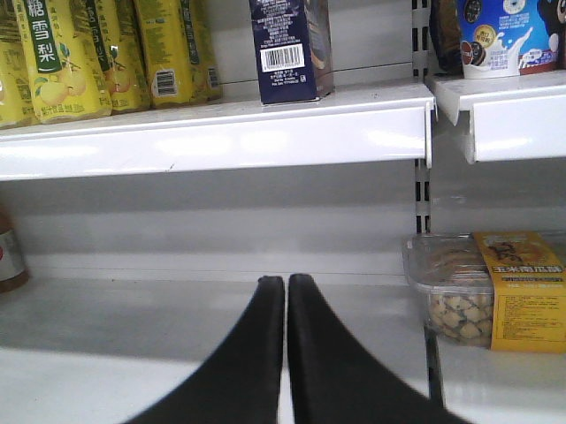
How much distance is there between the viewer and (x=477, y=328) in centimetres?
47.9

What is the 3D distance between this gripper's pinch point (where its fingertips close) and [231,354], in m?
0.04

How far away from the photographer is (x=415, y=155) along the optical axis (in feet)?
0.78

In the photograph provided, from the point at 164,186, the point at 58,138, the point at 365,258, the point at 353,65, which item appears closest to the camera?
the point at 58,138

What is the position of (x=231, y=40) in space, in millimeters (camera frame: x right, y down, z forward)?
(-72, -217, 598)

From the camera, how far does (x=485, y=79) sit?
32.8 cm

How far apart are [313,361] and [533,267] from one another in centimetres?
46.5

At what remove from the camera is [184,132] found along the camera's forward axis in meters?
0.28

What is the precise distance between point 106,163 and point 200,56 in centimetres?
29.0

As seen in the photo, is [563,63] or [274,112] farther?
[563,63]

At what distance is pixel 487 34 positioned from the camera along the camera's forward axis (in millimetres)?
323

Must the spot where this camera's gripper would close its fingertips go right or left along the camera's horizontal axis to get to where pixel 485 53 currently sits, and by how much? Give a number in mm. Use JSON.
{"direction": "right", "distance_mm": 151}

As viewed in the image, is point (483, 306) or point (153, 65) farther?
point (153, 65)

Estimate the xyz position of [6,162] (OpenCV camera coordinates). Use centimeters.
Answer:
(-20.3, -2.6, 32.1)

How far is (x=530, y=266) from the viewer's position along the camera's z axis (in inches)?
18.23

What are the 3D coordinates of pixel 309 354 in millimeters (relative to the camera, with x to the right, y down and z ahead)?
(5, 28, 78)

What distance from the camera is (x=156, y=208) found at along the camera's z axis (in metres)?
0.72

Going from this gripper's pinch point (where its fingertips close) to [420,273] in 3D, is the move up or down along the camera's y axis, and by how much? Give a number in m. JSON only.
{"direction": "down", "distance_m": 0.055}

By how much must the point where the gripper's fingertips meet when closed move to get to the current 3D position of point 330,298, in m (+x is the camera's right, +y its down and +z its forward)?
(0.068, 0.116, 0.515)

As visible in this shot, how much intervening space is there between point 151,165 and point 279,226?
394mm

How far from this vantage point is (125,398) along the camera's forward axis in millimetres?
484

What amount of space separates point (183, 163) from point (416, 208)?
40.8cm

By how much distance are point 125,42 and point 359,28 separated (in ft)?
0.93

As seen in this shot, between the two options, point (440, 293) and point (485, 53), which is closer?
point (485, 53)

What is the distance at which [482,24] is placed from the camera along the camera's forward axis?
0.32 m

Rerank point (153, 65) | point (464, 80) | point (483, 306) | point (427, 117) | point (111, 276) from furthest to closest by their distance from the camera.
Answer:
1. point (111, 276)
2. point (153, 65)
3. point (483, 306)
4. point (464, 80)
5. point (427, 117)

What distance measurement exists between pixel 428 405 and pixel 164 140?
25.0 cm
